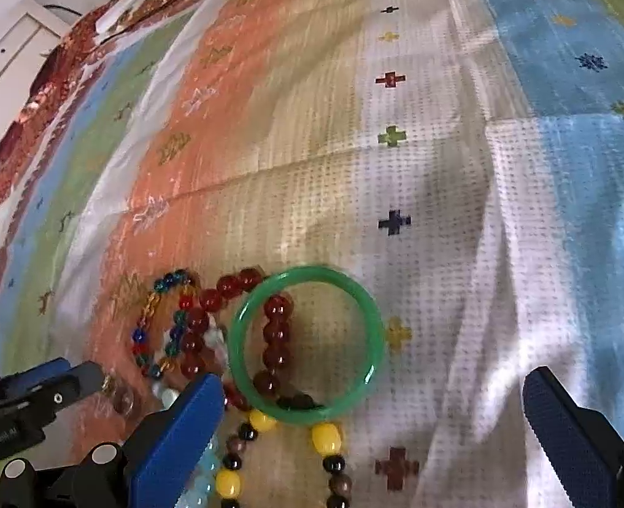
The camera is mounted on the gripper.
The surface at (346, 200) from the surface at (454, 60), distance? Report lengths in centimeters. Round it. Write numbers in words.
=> thirteen centimetres
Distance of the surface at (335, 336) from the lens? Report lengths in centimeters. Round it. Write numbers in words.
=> seventeen centimetres
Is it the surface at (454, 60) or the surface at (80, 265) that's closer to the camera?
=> the surface at (454, 60)
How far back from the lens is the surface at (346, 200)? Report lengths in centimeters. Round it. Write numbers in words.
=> twenty centimetres
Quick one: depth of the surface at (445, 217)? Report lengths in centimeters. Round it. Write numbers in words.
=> seventeen centimetres
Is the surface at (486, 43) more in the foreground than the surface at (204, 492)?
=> nope
